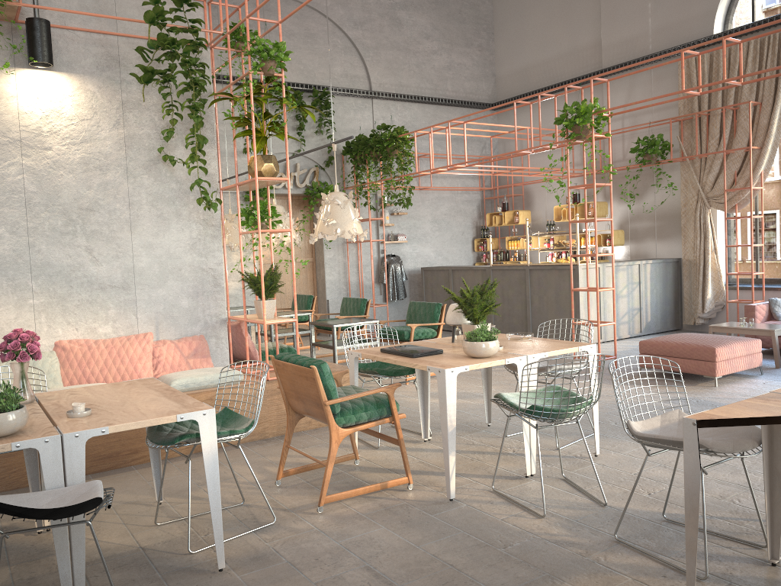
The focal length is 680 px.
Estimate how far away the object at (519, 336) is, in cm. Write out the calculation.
Edge pixels: (505, 336), (533, 336)
Real size ≈ 21.5 cm
Apparent size = 533 − 505 = 28 px
Depth = focal length × real size / apparent size = 680 × 21.5 / 28 = 522.1 cm
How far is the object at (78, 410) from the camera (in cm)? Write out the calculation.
Edge pixels: (66, 412), (91, 412)
Real size ≈ 12.3 cm
Apparent size = 91 − 66 = 25 px
Depth = focal length × real size / apparent size = 680 × 12.3 / 25 = 334.6 cm
